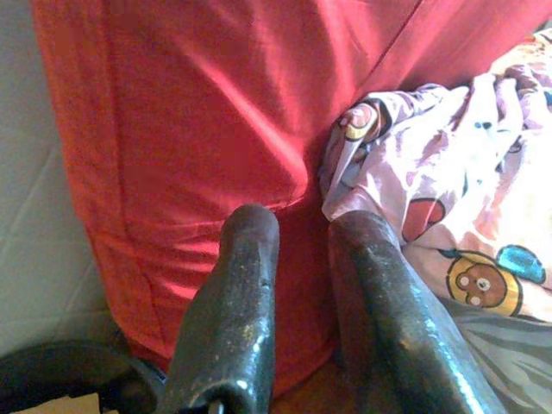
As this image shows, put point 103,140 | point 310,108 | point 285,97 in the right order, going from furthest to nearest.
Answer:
point 310,108 → point 285,97 → point 103,140

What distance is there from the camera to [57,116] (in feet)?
0.791

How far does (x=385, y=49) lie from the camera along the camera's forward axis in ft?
1.149

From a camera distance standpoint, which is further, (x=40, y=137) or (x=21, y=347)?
(x=21, y=347)

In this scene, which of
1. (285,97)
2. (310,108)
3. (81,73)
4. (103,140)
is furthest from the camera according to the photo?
(310,108)

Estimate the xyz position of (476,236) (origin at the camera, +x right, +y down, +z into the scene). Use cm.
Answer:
(22.9, 3.3, 39.2)

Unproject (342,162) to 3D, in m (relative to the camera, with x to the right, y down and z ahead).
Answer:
(0.081, -0.055, 0.419)

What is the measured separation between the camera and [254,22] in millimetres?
205

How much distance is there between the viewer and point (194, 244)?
34.5 cm

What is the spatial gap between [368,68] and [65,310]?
479mm

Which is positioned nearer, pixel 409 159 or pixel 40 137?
pixel 40 137

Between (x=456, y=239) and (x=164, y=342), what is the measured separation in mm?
374

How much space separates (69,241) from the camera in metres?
0.412

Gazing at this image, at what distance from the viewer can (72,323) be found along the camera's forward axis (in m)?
0.478

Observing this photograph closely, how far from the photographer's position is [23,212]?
1.178ft

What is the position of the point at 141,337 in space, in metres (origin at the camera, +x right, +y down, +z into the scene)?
(-0.164, 0.160, 0.428)

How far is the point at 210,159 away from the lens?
273 millimetres

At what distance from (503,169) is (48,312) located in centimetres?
62.5

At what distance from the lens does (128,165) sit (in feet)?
0.829

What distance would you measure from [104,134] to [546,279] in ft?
1.416

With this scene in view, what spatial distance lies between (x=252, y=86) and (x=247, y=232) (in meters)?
0.184

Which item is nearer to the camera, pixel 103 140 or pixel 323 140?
pixel 103 140

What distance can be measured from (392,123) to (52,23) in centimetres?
37.5
